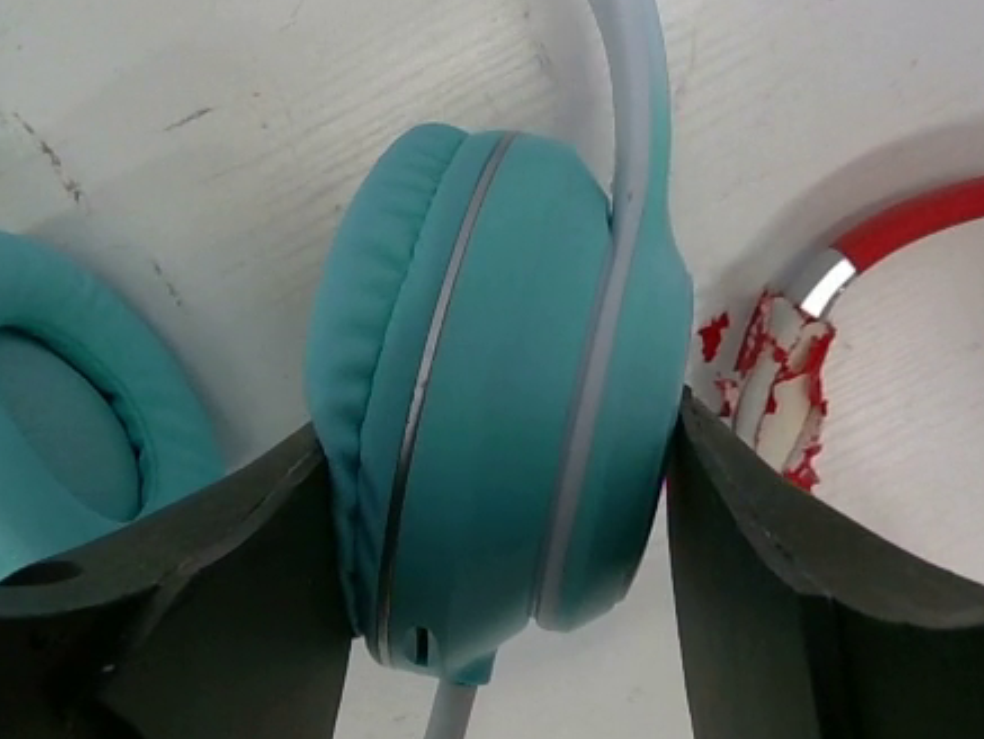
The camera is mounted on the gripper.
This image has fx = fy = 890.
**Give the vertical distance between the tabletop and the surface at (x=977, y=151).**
0.0 inches

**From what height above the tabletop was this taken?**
8.2 inches

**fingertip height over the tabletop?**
2.5 inches

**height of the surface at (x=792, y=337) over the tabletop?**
0.9 inches

